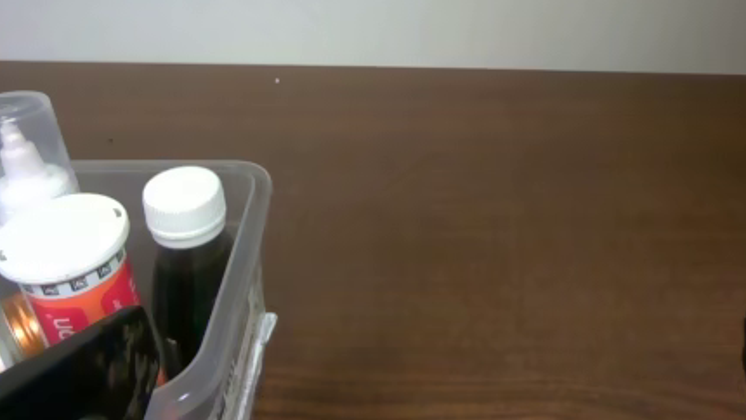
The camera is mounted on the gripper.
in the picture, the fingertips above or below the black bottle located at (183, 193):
Below
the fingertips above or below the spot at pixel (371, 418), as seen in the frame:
Above
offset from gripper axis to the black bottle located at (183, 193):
Left 9.8 cm, down 4.5 cm
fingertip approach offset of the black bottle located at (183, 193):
12.0 cm
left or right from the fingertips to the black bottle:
Left
